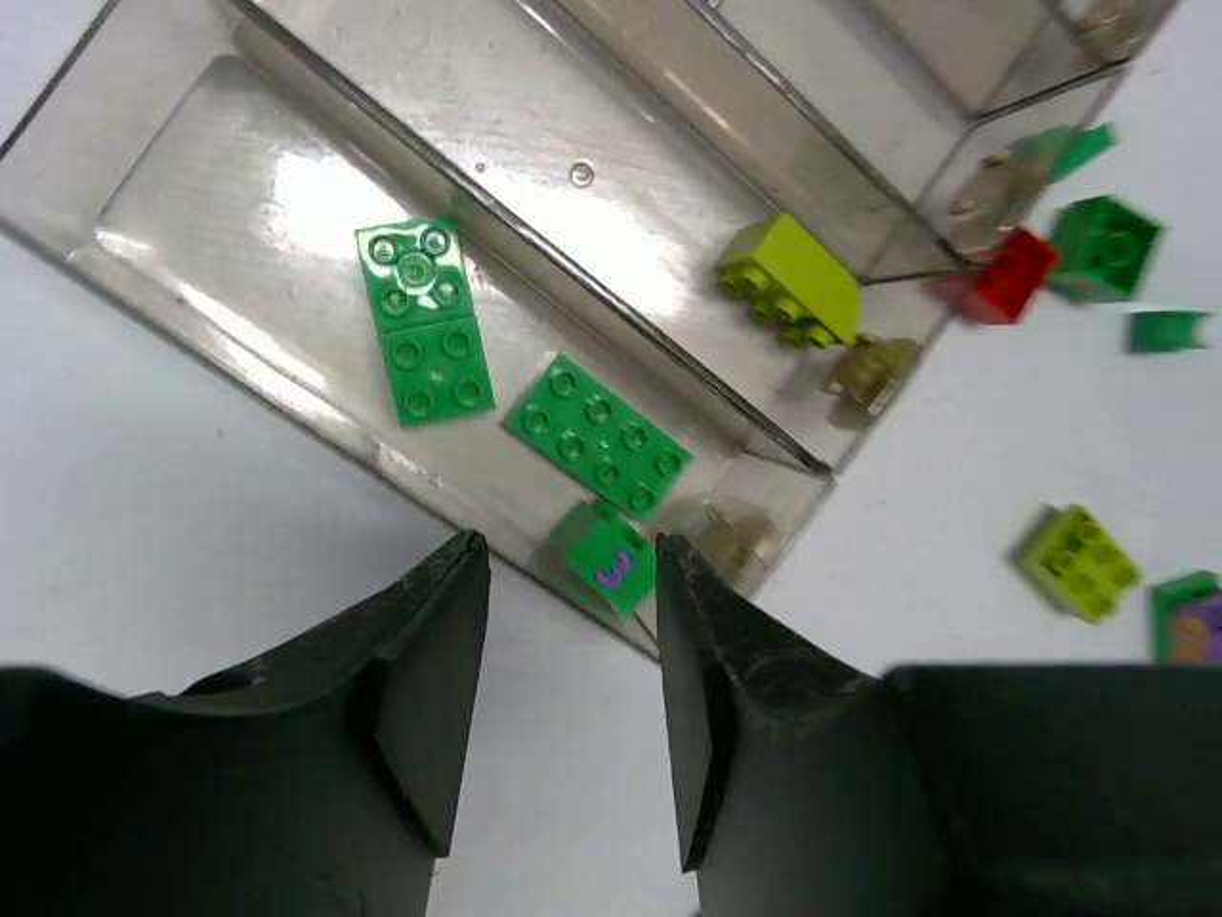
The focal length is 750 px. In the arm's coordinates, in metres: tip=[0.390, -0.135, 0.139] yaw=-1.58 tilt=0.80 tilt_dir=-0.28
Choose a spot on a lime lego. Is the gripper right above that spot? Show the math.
Lime lego: at (787, 281)
Spot straight below the gripper: (494, 471)
Error right in the picture ≈ 0.094 m
Error up in the picture ≈ 0.066 m
Picture right, in the arm's axes = (cos(yaw), sin(yaw)) = (cos(-1.58), sin(-1.58)) = (-0.009, -1.000)
Picture up, in the arm's axes = (-sin(yaw), cos(yaw)) = (1.000, -0.009)
Move = error right · picture right + error up · picture up = 0.094 · (-0.009, -1.000) + 0.066 · (1.000, -0.009) = (0.065, -0.095) m
Goal = tip + move = (0.390, -0.135) + (0.065, -0.095) = (0.455, -0.230) m
Distance to move = √(0.065² + (-0.095)²) = 0.115 m
Lined up (within 0.02 m)? 0.115 ≥ 0.02, so no
